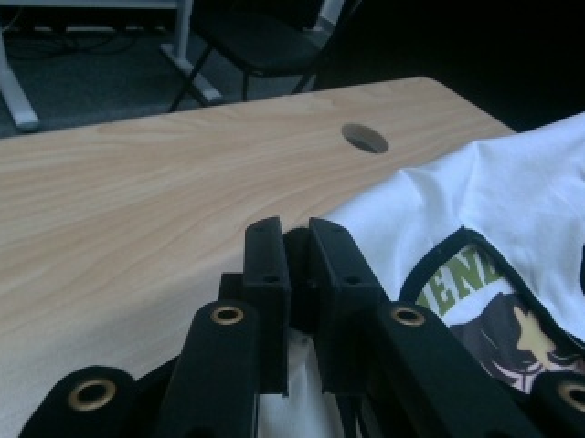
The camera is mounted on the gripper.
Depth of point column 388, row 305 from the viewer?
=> 0.07 metres
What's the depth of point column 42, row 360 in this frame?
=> 0.17 metres
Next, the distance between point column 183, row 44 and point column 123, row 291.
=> 1.90 metres
